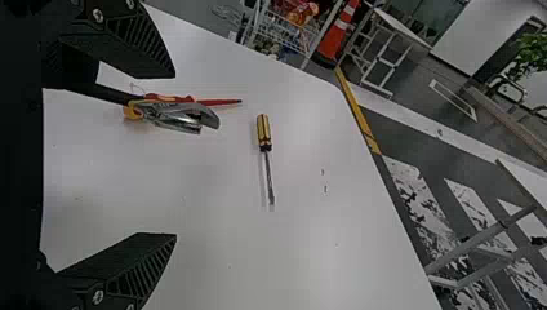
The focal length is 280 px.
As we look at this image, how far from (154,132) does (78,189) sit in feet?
0.385

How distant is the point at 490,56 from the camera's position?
7304 mm

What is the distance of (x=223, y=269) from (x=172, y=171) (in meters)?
0.129

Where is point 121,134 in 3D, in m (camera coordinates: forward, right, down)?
(0.332, -0.185, -0.022)

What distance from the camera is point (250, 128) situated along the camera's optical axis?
1.508 feet

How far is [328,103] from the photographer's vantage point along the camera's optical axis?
2.192ft

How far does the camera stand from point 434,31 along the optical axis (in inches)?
284.73

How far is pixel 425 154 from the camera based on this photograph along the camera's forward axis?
2.736 meters

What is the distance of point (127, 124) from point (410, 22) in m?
8.484

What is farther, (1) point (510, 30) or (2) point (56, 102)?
(1) point (510, 30)

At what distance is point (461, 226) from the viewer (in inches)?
80.28

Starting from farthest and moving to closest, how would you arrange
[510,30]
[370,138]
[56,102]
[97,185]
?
[510,30] → [370,138] → [56,102] → [97,185]

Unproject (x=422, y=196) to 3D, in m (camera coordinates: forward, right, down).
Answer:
(2.095, 1.086, 0.325)

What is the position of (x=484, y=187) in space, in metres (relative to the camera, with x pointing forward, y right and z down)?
(2.791, 2.075, 0.344)

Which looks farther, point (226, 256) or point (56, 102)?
point (56, 102)

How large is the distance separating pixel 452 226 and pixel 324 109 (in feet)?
6.131

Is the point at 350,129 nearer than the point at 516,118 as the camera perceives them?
Yes

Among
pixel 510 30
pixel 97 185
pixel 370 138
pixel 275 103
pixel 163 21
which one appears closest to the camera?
pixel 97 185

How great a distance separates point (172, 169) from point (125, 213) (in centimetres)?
7.6

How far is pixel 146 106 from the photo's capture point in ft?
0.687

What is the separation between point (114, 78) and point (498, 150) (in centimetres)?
511.2

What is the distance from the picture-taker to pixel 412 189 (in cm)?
211.7

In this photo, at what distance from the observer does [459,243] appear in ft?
6.154
